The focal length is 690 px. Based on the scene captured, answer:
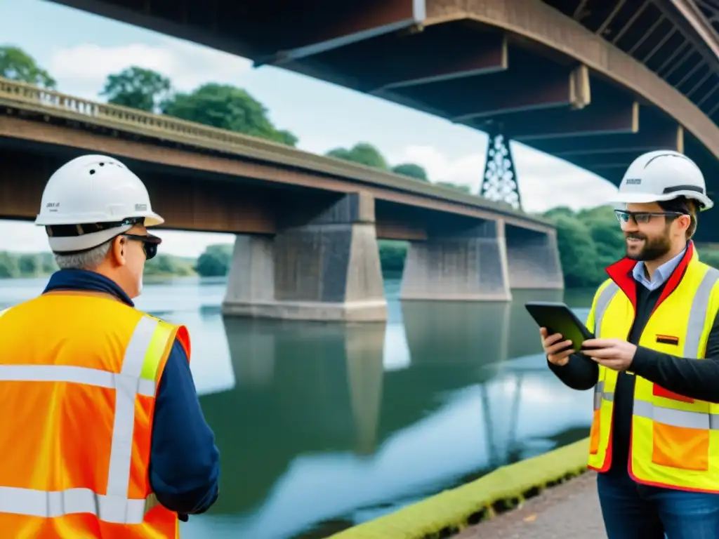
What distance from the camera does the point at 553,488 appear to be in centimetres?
641

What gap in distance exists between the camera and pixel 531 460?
7.29 m

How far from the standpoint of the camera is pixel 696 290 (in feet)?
9.51

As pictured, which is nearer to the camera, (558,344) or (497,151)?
(558,344)

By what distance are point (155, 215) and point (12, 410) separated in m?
0.87

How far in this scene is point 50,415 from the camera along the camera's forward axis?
203 centimetres

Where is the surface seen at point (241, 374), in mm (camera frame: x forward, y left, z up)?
(19359, 3285, -2932)

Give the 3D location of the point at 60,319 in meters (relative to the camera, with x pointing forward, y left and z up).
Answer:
(2.09, 0.90, -0.15)

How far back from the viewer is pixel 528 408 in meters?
14.3

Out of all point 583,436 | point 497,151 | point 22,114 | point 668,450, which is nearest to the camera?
point 668,450

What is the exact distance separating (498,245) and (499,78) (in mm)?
13781

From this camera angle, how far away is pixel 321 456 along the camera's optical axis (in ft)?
36.7

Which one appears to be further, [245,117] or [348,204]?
[245,117]

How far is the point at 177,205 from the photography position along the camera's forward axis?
30.2m

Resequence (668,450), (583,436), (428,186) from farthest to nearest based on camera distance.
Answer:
1. (428,186)
2. (583,436)
3. (668,450)

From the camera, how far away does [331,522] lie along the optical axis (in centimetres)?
786

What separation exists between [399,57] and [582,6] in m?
11.0

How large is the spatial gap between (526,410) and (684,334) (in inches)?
461

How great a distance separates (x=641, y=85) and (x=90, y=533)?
4984cm

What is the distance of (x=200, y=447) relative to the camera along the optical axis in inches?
82.4

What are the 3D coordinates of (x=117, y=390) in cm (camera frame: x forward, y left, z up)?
(202, 71, -35)

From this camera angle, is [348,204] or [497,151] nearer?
[348,204]

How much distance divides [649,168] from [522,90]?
44111 mm
